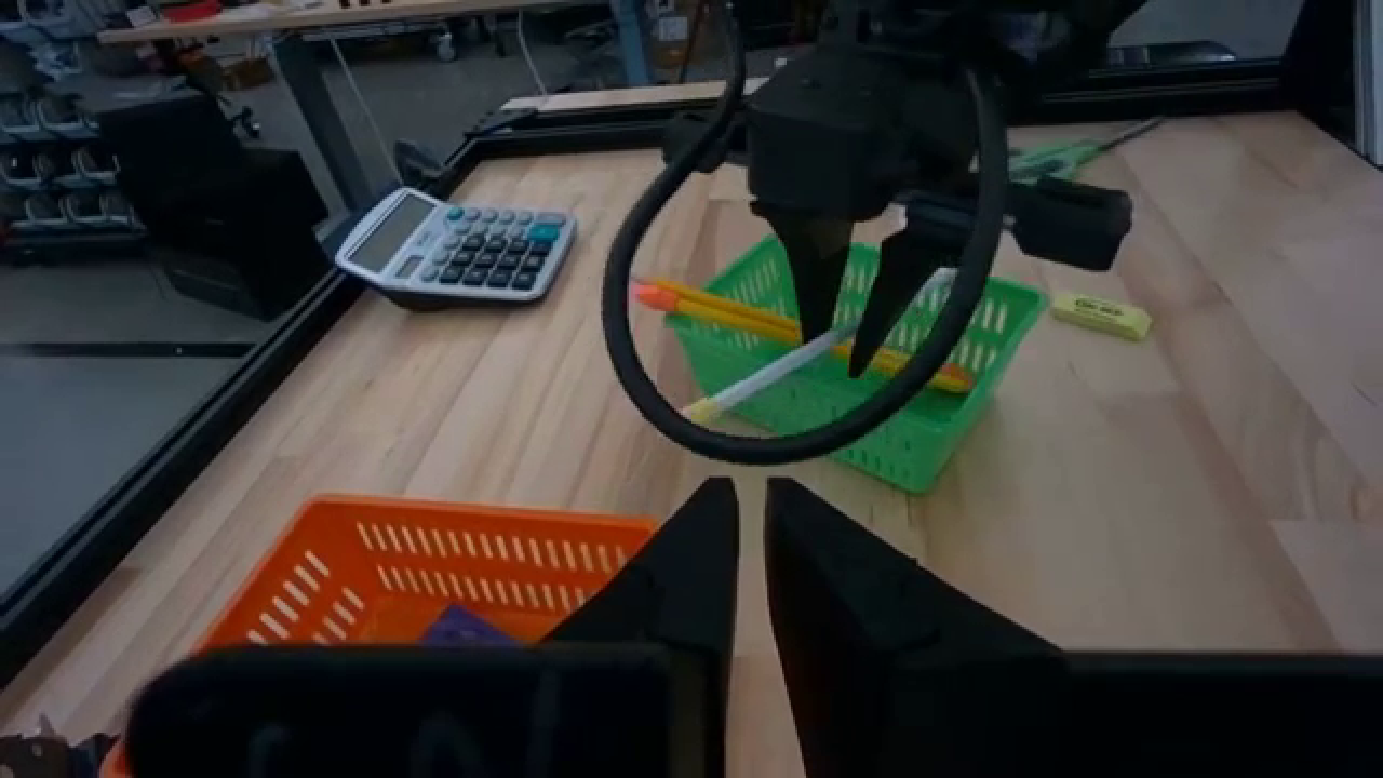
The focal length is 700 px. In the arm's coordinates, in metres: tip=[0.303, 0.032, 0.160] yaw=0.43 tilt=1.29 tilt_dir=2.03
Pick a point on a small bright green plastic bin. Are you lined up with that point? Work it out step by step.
Small bright green plastic bin: at (904, 452)
Spot straight below the gripper: below the picture
Error right in the picture ≈ 0.064 m
Error up in the picture ≈ 0.151 m
Picture right, in the arm's axes = (cos(yaw), sin(yaw)) = (cos(0.43), sin(0.43)) = (0.909, 0.417)
Picture up, in the arm's axes = (-sin(yaw), cos(yaw)) = (-0.417, 0.909)
Move = error right × picture right + error up × picture up = 0.064 × (0.909, 0.417) + 0.151 × (-0.417, 0.909) = (-0.005, 0.164) m
New position = tip + move = (0.303, 0.032) + (-0.005, 0.164) = (0.298, 0.196) m
Length of the move = √((-0.005)² + 0.164²) = 0.164 m
Lined up (within 0.02 m)? 0.164 ≥ 0.02, so no
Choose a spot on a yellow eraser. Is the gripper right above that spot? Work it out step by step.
Yellow eraser: at (1088, 312)
Spot straight below the gripper: below the picture
Error right in the picture ≈ 0.196 m
Error up in the picture ≈ 0.269 m
Picture right, in the arm's axes = (cos(yaw), sin(yaw)) = (cos(0.43), sin(0.43)) = (0.909, 0.417)
Picture up, in the arm's axes = (-sin(yaw), cos(yaw)) = (-0.417, 0.909)
Move = error right × picture right + error up × picture up = 0.196 × (0.909, 0.417) + 0.269 × (-0.417, 0.909) = (0.066, 0.326) m
New position = tip + move = (0.303, 0.032) + (0.066, 0.326) = (0.369, 0.358) m
Length of the move = √(0.066² + 0.326²) = 0.333 m
Lined up (within 0.02 m)? 0.333 ≥ 0.02, so no
